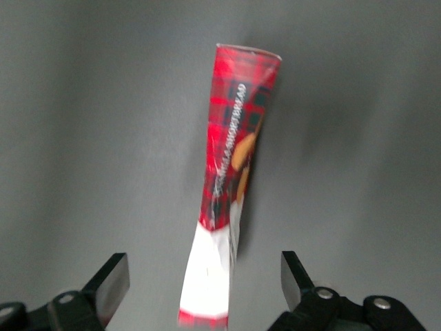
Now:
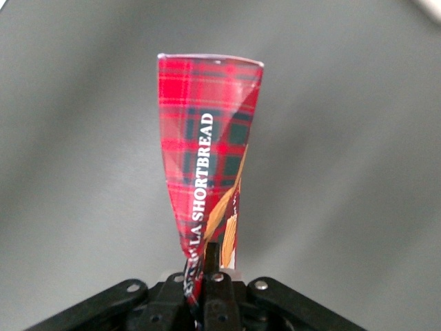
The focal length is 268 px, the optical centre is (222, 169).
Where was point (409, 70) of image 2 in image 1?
out of view
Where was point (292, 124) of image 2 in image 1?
[326, 10]
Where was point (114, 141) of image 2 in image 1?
[126, 116]
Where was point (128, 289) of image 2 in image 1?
on the gripper
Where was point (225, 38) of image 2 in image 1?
out of view
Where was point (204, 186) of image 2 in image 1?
moved
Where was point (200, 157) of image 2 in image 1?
moved
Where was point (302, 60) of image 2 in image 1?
out of view
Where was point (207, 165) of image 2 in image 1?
moved
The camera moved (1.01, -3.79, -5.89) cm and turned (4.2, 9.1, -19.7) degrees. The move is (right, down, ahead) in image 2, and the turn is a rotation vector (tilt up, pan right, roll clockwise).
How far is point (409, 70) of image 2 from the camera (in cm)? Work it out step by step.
Match in image 1: out of view, so can't triangulate
Estimated depth ≈ 32.2 cm
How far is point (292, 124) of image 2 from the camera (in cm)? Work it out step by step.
Match in image 1: (326, 10)
Lens distortion: small
Without the rotation = (326, 10) rotated by (-4.2, -9.1, 19.7) degrees = (317, 76)
Disparity in y = 76 - 124 = -48 px
Pixels from centre = 76 - 169 = -93 px
Depth = (focal length · move down - pixels from centre · move ahead) / disparity = (268 · (-3.79) - (-93) · (-5.89)) / (-48) = (-1015.72 - 547.77) / (-48) = -1563.49 / (-48) = 32.6 cm
